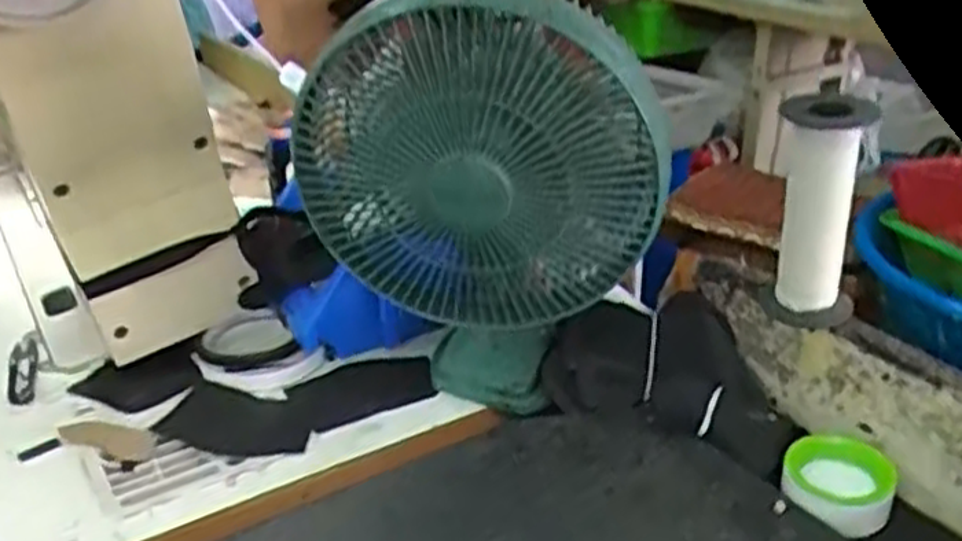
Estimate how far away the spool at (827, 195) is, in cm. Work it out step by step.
Endpoints: (833, 91), (803, 327)
Actual size ≈ 15.2 cm
Apparent size = √((833 − 803)² + (327 − 91)²) = 238 px
Focal length ≈ 900 px
Distance from the camera = focal length × actual size / apparent size = 900 × 15.2 / 238 = 57.5 cm
